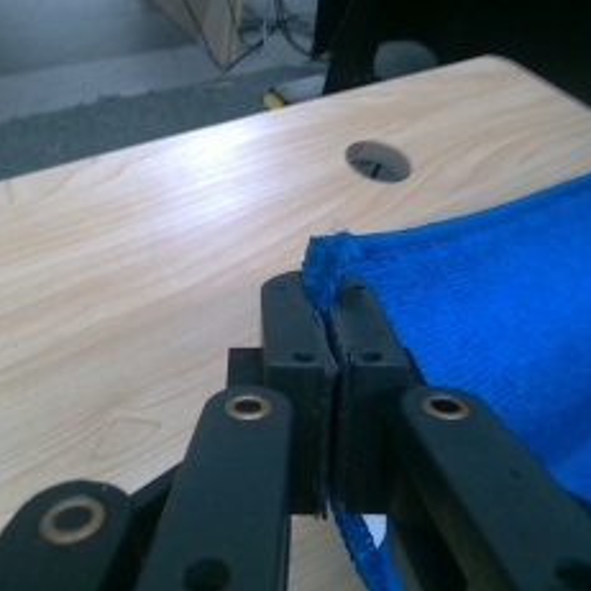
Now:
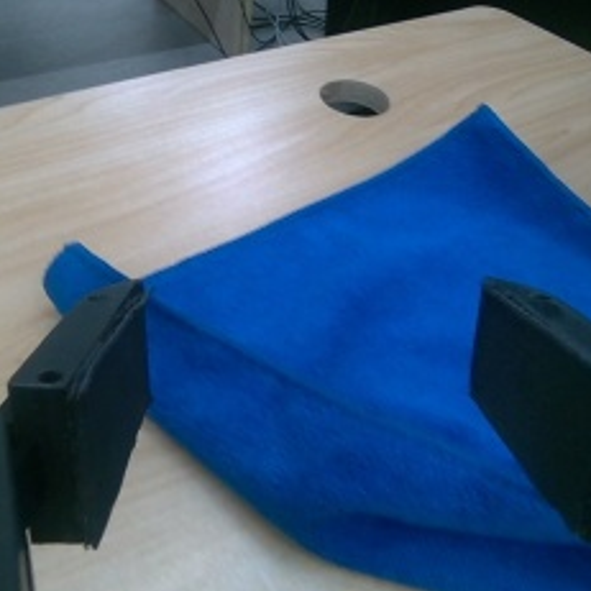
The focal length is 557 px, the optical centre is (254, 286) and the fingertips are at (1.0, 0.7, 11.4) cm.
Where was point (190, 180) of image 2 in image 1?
[234, 254]
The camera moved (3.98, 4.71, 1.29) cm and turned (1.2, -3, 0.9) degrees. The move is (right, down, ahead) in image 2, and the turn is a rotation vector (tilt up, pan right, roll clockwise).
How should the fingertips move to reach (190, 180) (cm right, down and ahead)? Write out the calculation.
In image 1: (234, 254)
Lens distortion: small
Corrected for the turn = (234, 254) rotated by (-1.2, 3, -0.9) degrees = (263, 266)
Shift in y = 266 - 180 = 86 px
Pixels from centre = 266 - 286 = -20 px
Depth = (focal length * move down - pixels from centre * move ahead) / shift = (557 * 4.71 - (-20) * 1.29) / 86 = (2623.47 - (-25.8)) / 86 = 2649.27 / 86 = 30.8 cm
Right of the camera = (x - centre x) * depth / focal length = (190 - 254) * 30.8 / 557 = -3.5 cm
Down from the camera = (y - centre y) * depth / focal length = (180 - 286) * 30.8 / 557 = -5.9 cm
From the fingertips = (right, down, depth) - fingertips = (-3.5, -5.9, 30.8) - (1.0, 0.7, 11.4) = (-4.5, -6.6, 19.4) cm
Between the fingers? no
